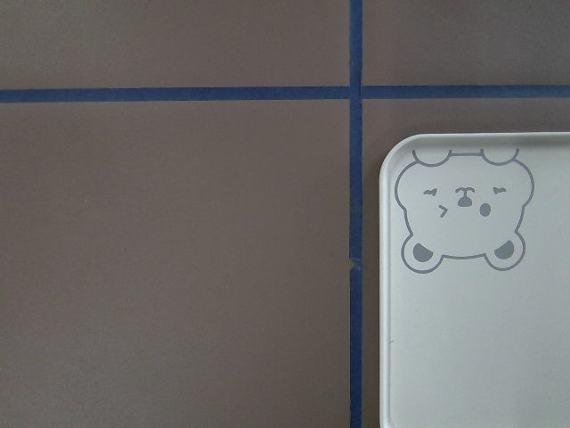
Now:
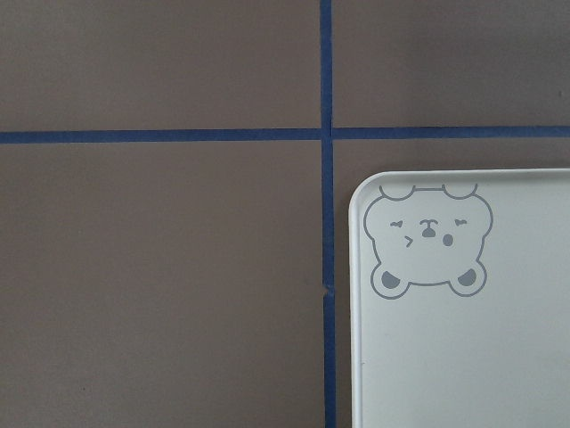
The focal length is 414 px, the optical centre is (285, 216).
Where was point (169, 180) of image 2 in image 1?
[183, 144]
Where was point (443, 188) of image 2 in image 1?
[481, 153]
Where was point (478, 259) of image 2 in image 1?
[517, 230]
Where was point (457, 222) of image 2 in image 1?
[495, 190]
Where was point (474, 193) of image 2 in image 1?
[514, 159]
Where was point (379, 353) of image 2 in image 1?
[409, 330]
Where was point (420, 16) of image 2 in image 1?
out of view
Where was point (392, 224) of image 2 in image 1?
[425, 192]
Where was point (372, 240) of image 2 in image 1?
[404, 209]
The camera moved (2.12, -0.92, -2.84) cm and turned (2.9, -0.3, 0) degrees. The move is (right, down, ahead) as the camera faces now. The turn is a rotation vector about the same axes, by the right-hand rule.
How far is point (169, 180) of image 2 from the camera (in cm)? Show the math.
Match in image 1: (183, 144)
Lens distortion: small
Corrected for the turn = (183, 144) rotated by (-2.9, 0.3, 0) degrees = (186, 165)
Parallax in x = 186 − 169 = 17 px
Pixels from centre = 186 − 285 = -99 px
Depth = (focal length × move right − pixels from centre × move ahead) / parallax = (414 × 2.12 − (-99) × (-2.84)) / 17 = (877.68 − 281.16) / 17 = 596.52 / 17 = 35.1 cm
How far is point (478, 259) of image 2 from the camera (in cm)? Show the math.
Match in image 1: (517, 230)
Lens distortion: small
Corrected for the turn = (517, 230) rotated by (-2.9, 0.3, 0) degrees = (521, 251)
Parallax in x = 521 − 478 = 43 px
Pixels from centre = 521 − 285 = 236 px
Depth = (focal length × move right − pixels from centre × move ahead) / parallax = (414 × 2.12 − 236 × (-2.84)) / 43 = (877.68 − (-670.24)) / 43 = 1547.92 / 43 = 36.0 cm
